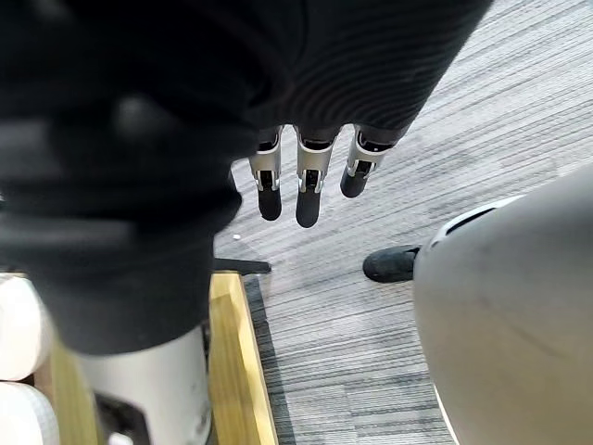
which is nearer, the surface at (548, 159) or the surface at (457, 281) surface at (457, 281)
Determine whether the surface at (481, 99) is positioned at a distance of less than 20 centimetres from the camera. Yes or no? No
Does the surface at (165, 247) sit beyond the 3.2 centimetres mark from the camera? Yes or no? Yes
